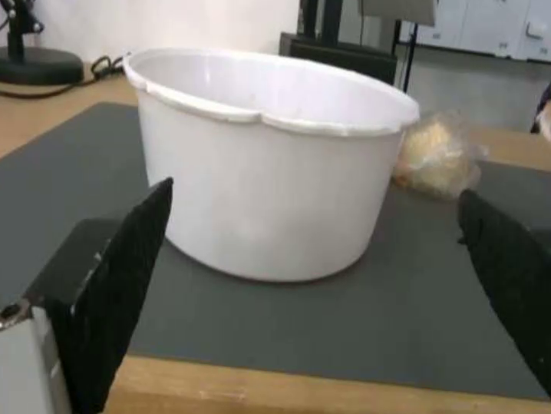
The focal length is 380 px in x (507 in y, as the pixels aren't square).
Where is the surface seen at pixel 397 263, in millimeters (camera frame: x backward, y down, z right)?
(-300, 34, 100)

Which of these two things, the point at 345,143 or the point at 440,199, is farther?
the point at 440,199

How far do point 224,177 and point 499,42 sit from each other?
3111 millimetres

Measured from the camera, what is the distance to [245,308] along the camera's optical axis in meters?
0.234

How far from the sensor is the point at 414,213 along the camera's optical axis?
1.242 ft

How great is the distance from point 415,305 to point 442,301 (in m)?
0.023

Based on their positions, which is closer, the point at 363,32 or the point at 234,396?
the point at 234,396

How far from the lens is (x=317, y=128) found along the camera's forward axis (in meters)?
0.198

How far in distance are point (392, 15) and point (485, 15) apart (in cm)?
126.8

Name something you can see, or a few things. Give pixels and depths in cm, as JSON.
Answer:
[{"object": "bowl", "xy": [263, 154], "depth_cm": 20.7}]

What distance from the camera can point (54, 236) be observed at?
0.865 feet

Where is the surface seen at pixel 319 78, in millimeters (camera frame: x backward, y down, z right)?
(-377, -98, 45)

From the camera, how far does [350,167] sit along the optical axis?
22.2 cm

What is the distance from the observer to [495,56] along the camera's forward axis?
106.47 inches

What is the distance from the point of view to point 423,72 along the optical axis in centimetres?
284.4

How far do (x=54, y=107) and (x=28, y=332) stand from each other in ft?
1.653

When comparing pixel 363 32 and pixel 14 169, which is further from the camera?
pixel 363 32

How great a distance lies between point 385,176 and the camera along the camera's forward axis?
255 mm
